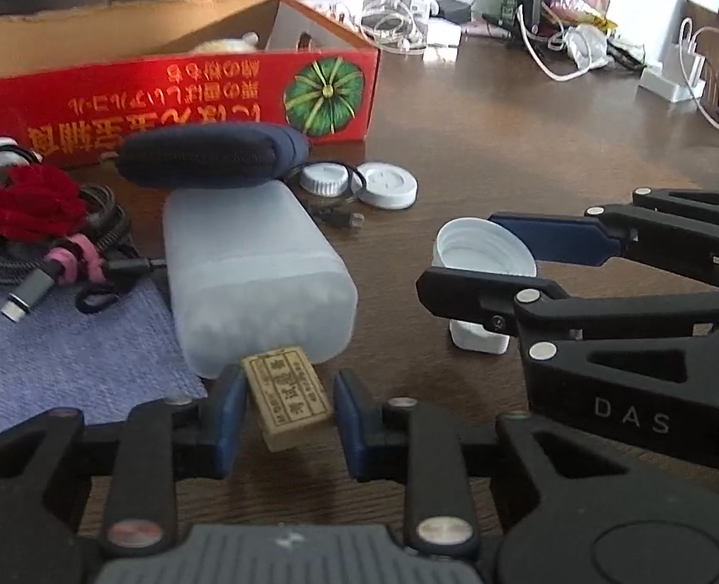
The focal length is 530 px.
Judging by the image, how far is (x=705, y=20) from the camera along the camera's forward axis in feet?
3.072

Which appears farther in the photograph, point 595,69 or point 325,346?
point 595,69

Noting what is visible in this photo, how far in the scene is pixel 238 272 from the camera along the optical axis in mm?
176

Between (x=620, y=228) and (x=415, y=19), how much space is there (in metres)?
0.614

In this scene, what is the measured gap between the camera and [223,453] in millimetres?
101

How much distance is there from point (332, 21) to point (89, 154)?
226 millimetres

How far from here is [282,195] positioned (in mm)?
228

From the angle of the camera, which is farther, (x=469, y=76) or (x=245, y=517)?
(x=469, y=76)

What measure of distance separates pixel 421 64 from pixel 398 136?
0.763 feet

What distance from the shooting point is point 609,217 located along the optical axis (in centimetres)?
18.2

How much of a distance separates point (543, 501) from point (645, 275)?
28.3 cm

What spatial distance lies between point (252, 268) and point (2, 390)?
0.107m

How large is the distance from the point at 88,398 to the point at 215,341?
5.2cm

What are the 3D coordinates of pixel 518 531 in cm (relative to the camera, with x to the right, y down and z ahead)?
(2.1, 3.1, 6.2)

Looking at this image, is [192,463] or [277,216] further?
[277,216]

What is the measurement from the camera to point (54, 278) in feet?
0.637

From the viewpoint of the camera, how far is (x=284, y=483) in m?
0.170

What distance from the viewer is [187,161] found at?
0.653ft

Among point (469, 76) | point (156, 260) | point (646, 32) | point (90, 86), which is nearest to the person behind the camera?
point (156, 260)

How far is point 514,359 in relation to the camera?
233 millimetres

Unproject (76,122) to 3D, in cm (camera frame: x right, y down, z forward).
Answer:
(-17.2, -10.3, 28.0)

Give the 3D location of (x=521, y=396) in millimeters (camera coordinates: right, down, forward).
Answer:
(70, 45, 218)

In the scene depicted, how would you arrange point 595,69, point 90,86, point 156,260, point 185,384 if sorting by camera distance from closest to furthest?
1. point 185,384
2. point 156,260
3. point 90,86
4. point 595,69
